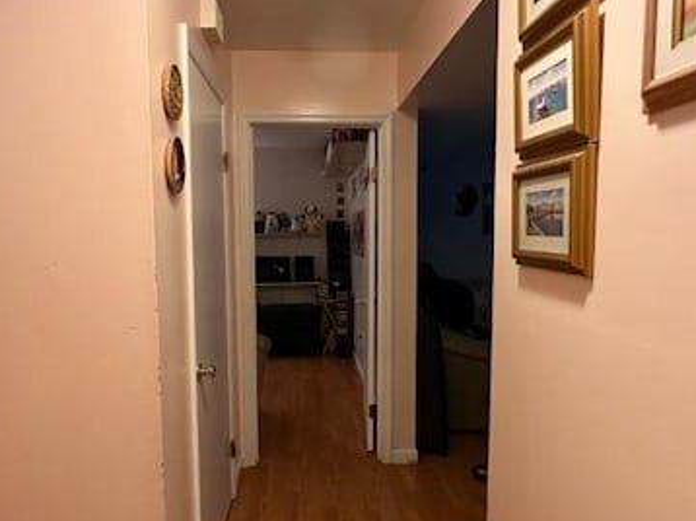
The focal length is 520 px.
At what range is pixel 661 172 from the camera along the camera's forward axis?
855mm

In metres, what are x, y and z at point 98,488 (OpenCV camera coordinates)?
(-0.68, 0.62, 1.37)

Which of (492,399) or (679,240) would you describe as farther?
(492,399)

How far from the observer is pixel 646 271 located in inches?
35.1

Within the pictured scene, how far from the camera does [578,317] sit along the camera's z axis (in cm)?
110

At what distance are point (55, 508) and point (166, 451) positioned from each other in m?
0.33

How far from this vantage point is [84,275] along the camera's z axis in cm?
133

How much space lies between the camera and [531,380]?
4.28 ft

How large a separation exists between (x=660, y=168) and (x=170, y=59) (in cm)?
134

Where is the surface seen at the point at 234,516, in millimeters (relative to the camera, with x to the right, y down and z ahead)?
(-577, 1288, 2567)

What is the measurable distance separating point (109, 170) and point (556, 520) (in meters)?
1.35

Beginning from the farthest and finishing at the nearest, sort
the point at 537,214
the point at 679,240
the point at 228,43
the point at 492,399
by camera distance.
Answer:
the point at 228,43, the point at 492,399, the point at 537,214, the point at 679,240

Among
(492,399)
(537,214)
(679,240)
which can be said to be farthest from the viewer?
(492,399)

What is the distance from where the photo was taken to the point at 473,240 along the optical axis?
6.27 metres

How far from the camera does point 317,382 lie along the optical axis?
4.92 metres

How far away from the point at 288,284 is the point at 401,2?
13.6 feet

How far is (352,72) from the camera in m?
2.97

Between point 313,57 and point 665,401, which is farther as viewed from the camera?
point 313,57

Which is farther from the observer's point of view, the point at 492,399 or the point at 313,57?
the point at 313,57

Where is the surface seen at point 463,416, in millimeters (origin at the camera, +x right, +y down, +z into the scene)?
(784, 1083, 3608)

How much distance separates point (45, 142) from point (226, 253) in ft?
4.37

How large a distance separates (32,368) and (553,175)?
137 centimetres

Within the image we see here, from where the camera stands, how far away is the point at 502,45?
4.79 feet
